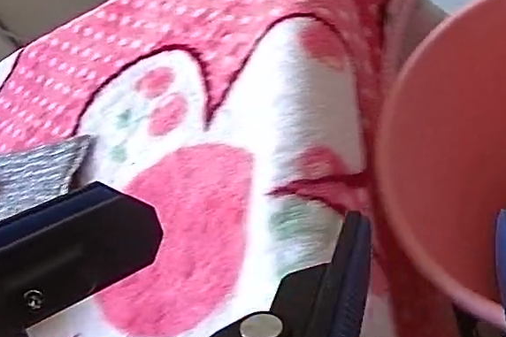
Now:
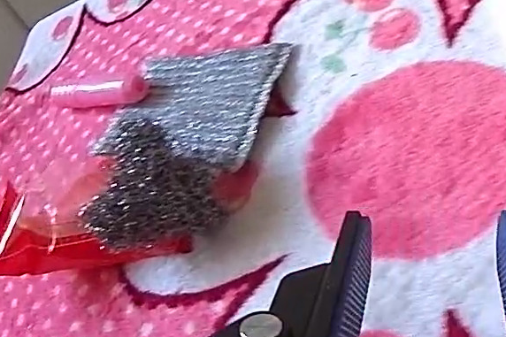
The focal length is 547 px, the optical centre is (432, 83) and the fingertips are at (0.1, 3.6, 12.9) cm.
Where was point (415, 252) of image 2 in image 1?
[161, 333]
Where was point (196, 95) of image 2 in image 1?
[20, 190]
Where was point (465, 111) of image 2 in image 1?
[209, 195]
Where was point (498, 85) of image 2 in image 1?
[238, 166]
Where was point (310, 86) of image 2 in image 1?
[100, 176]
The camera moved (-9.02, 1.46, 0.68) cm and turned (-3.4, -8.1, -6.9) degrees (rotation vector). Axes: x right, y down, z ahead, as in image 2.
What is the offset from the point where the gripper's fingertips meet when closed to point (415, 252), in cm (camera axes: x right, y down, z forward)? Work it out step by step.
Same point in image 1: (161, 333)
Lens distortion: too large to triangulate
Estimated depth ≈ 20.8 cm
Right of the camera ≈ -0.7 cm
Down from the camera ≈ 6.6 cm
From the fingertips = (right, down, depth) - fingertips = (-0.7, 6.6, 20.8) - (0.1, 3.6, 12.9) = (-0.8, 3.0, 7.9) cm
Is that point where the fingertips would close? no
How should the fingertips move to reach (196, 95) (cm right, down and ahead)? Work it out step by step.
Same point in image 1: (20, 190)
Lens distortion: too large to triangulate
Estimated depth ≈ 30.8 cm
Right of the camera ≈ -14.2 cm
Down from the camera ≈ 0.7 cm
From the fingertips = (right, down, depth) - fingertips = (-14.2, 0.7, 30.8) - (0.1, 3.6, 12.9) = (-14.3, -2.9, 17.9) cm
Is that point where the fingertips would close? no
